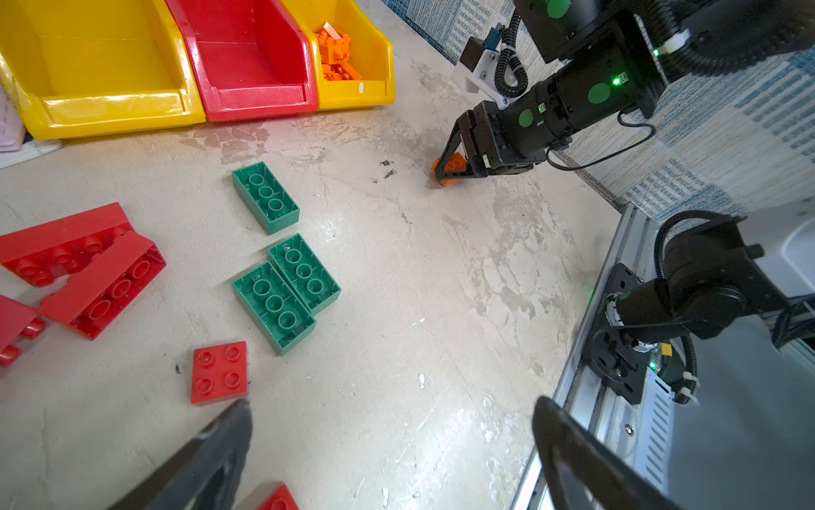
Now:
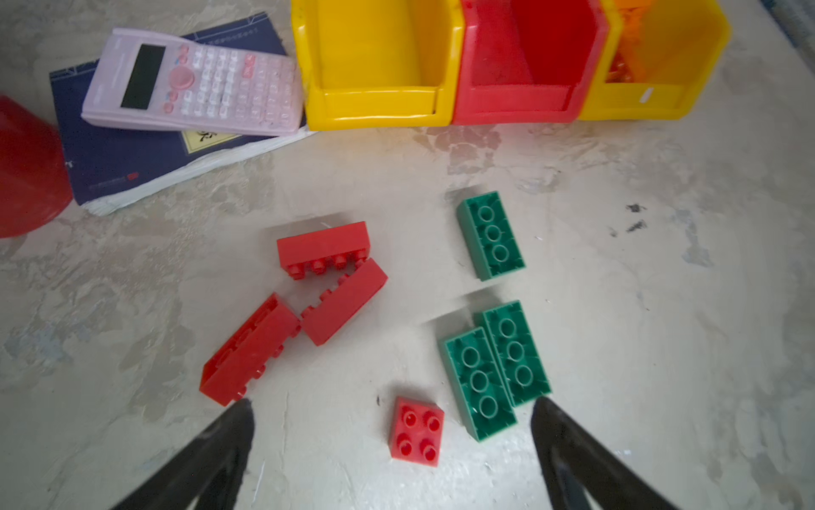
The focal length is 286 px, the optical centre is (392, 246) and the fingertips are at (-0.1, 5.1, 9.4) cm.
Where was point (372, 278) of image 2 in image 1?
[133, 246]
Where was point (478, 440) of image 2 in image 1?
[279, 347]
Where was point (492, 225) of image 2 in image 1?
[264, 186]
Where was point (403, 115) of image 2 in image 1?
[151, 116]
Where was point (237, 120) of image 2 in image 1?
out of view
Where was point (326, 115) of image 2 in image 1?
[51, 122]
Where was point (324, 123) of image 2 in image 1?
[52, 130]
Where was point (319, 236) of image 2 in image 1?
[55, 224]
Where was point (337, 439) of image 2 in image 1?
[128, 427]
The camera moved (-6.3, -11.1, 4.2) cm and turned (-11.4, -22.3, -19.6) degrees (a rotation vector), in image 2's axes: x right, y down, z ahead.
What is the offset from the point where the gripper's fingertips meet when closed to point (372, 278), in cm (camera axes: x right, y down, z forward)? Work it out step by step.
Match in image 1: (133, 246)
Lens distortion: small
Corrected for the turn = (133, 246) rotated by (11.4, 22.3, 19.6) degrees = (301, 139)
Disparity in y = 139 - 278 = -139 px
Pixels from centre = 139 - 246 = -107 px
Depth = (focal length * move down - pixels from centre * move ahead) / disparity = (286 * (-11.1) - (-107) * 4.2) / (-139) = (-3174.6 - (-449.4)) / (-139) = -2725.2 / (-139) = 19.6 cm
Right of the camera ~ -1.4 cm
Down from the camera ~ 2.0 cm
From the fingertips = (right, down, depth) - fingertips = (-1.4, 2.0, 19.6) - (-0.1, 5.1, 9.4) = (-1.3, -3.1, 10.2) cm
Is that point where the fingertips would close? no
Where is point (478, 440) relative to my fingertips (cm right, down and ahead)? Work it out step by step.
Match in image 1: (279, 347)
Lens distortion: small
Corrected for the turn = (279, 347) rotated by (11.4, 22.3, 19.6) degrees = (381, 261)
Disparity in y = 261 - 440 = -179 px
Pixels from centre = 261 - 246 = 15 px
Depth = (focal length * move down - pixels from centre * move ahead) / disparity = (286 * (-11.1) - 15 * 4.2) / (-179) = (-3174.6 - 63) / (-179) = -3237.6 / (-179) = 18.1 cm
Right of the camera ~ 5.5 cm
Down from the camera ~ 11.6 cm
From the fingertips = (right, down, depth) - fingertips = (5.5, 11.6, 18.1) - (-0.1, 5.1, 9.4) = (5.6, 6.5, 8.7) cm
Is that point where the fingertips would close? no
